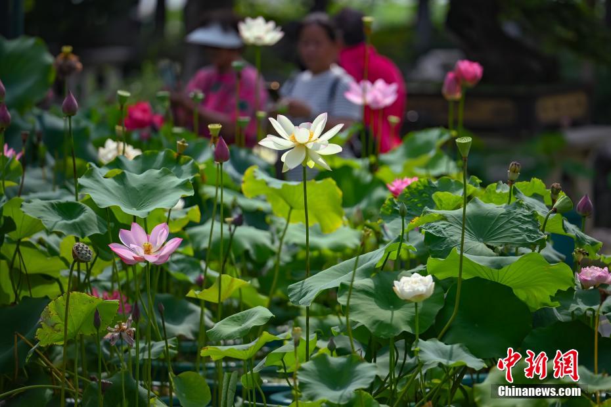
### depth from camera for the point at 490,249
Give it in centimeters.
312.0 cm.

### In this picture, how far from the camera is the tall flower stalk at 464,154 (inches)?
112.6 in.

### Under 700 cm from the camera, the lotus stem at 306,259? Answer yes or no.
Yes.

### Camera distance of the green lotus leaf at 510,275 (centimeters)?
301.0 cm.

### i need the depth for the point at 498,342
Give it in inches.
116.6 in.

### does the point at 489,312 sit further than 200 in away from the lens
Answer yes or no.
No.

